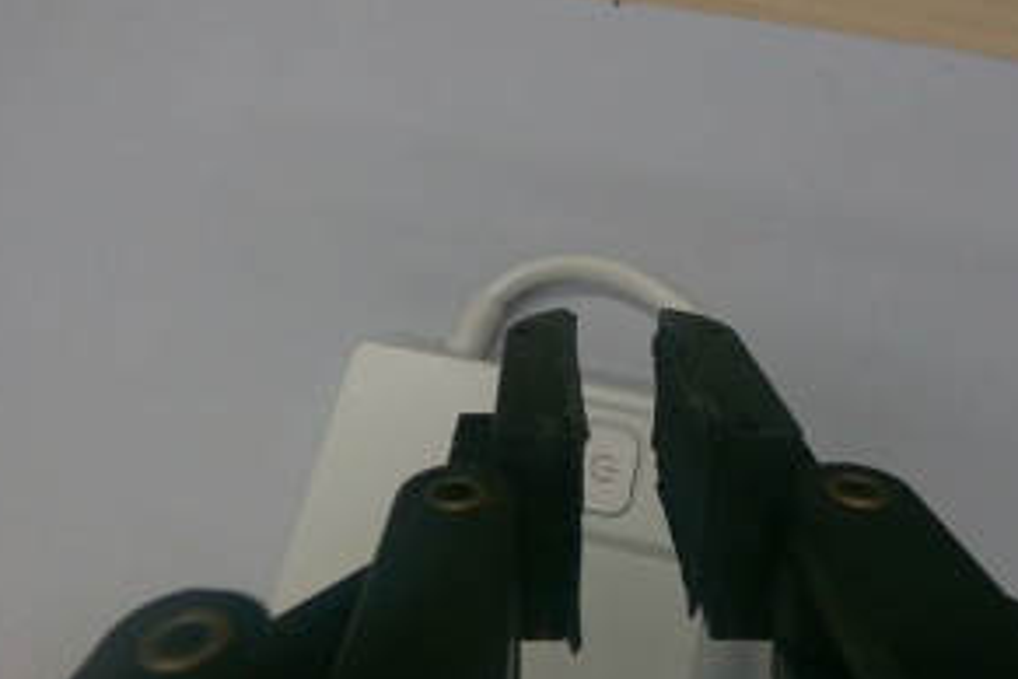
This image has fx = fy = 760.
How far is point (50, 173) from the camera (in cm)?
22.1
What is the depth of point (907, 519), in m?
0.068
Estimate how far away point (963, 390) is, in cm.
18.9
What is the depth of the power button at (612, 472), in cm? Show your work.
Actual span: about 1.8 cm
Opposite edges: (612, 428), (612, 516)
Apparent span = 516 - 428 = 88 px
Depth = focal length * actual span / apparent span = 760 * 1.8 / 88 = 15.5 cm
